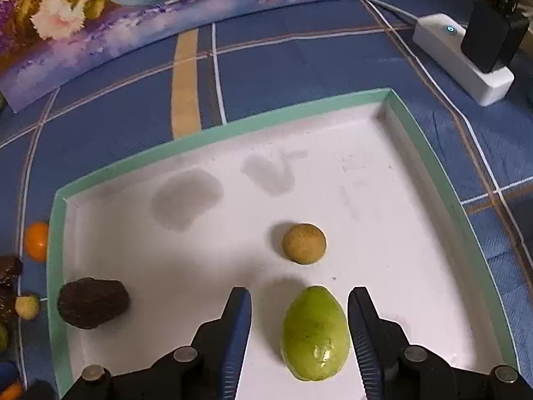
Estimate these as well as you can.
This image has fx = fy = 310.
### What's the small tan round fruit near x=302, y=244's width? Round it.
3 centimeters

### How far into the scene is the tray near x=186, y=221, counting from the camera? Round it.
22 centimeters

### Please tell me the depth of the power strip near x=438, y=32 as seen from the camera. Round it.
26 centimeters

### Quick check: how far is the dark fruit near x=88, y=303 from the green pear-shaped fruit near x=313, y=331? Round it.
15 centimeters

